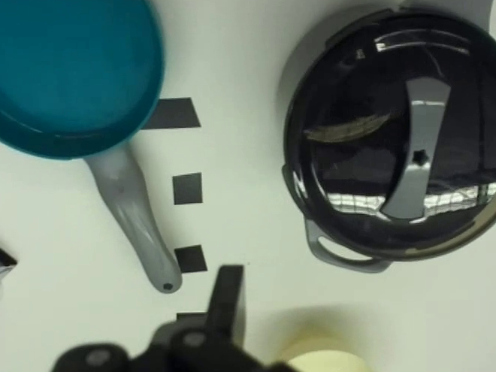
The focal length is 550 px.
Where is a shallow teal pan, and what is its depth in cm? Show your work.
Position in the image: (46, 33)
Opposite edges: (35, 155), (156, 21)
Size in pixels = sqrt((156 - 35)^2 + (155 - 21)^2) = 181 px
Physical size ≈ 9.9 cm
Distance from the camera = focal length * physical size / size in pixels = 550 * 9.9 / 181 = 30.1 cm
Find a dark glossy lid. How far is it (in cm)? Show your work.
Position in the image: (410, 122)
Opposite edges: (409, 11), (409, 258)
Size in pixels = 258 - 11 = 247 px
Physical size ≈ 11.3 cm
Distance from the camera = focal length * physical size / size in pixels = 550 * 11.3 / 247 = 25.2 cm
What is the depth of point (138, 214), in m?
0.319
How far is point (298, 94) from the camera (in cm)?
23.5
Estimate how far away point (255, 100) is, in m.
0.321
